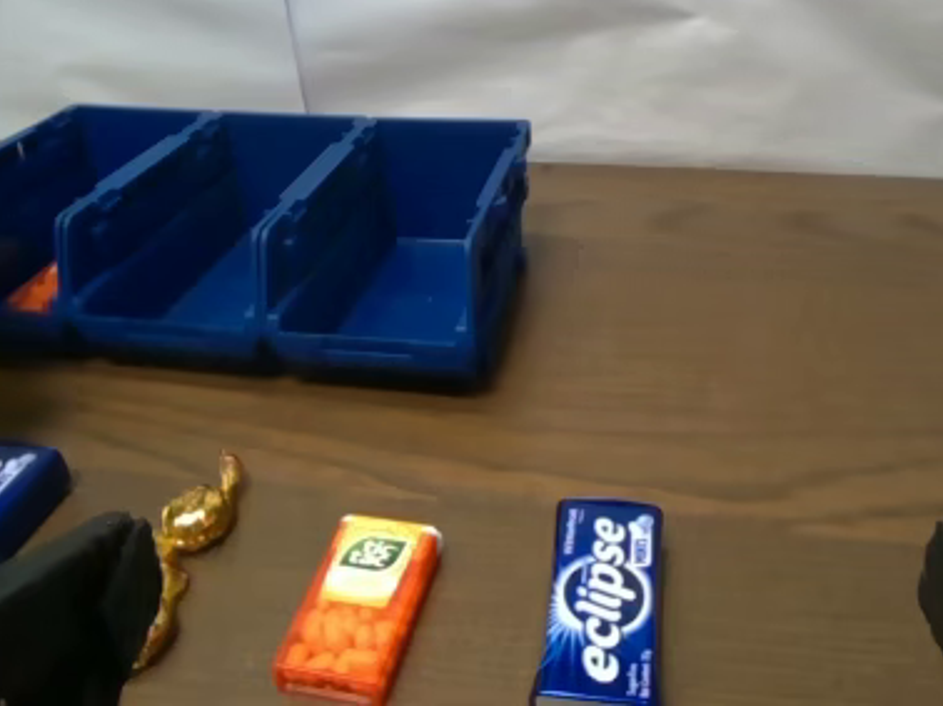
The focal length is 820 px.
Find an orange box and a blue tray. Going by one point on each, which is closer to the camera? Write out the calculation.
Orange box: pixel (338, 664), depth ≈ 25.4 cm
Blue tray: pixel (265, 240), depth ≈ 36.7 cm
Comparison: 25.4 < 36.7
Closer to the camera: orange box
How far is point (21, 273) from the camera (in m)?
0.466
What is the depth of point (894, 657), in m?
0.268
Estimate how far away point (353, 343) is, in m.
0.372
